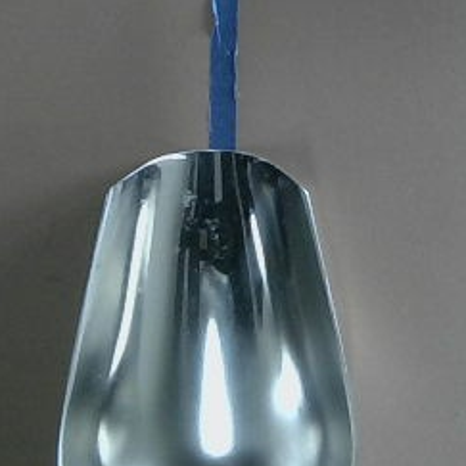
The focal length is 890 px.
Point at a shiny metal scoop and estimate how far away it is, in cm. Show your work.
Position in the image: (208, 442)
Edge pixels: (71, 372), (344, 372)
Apparent span = 344 - 71 = 273 px
True span: about 9.4 cm
Depth = focal length * true span / apparent span = 890 * 9.4 / 273 = 30.6 cm
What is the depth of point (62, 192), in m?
0.331
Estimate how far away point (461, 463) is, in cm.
32.8
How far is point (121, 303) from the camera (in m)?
0.307
